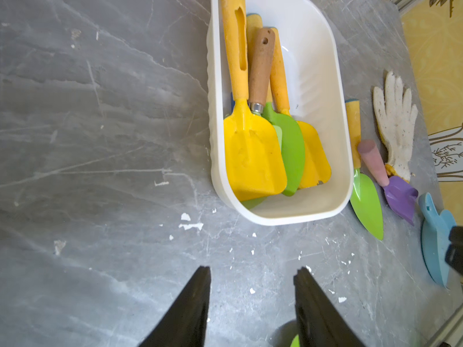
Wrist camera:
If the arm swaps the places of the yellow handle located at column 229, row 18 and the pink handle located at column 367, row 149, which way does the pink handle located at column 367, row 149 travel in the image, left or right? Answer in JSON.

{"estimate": "left"}

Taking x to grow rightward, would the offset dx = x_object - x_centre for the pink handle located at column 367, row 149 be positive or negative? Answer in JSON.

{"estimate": "positive"}

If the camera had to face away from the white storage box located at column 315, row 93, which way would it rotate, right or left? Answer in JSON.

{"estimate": "left"}

